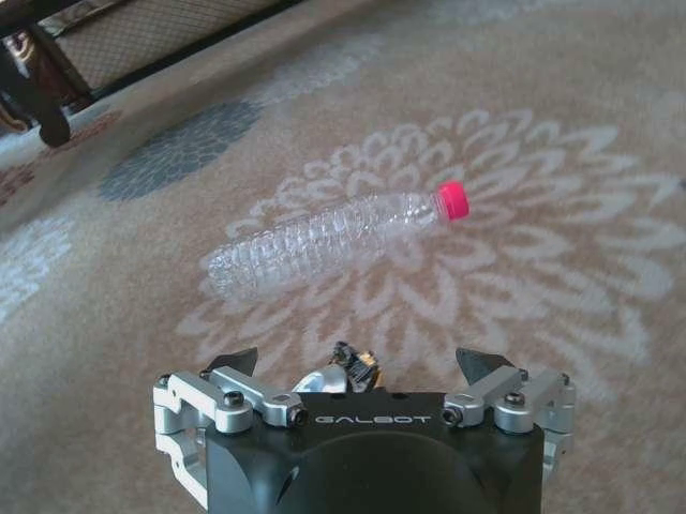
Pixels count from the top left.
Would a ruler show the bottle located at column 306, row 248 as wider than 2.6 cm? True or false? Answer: true
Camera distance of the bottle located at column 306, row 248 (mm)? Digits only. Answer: 353
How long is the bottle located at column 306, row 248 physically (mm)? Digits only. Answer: 230
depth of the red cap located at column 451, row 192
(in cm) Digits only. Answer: 34.3
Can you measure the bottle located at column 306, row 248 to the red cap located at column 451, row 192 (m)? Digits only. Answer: 0.129
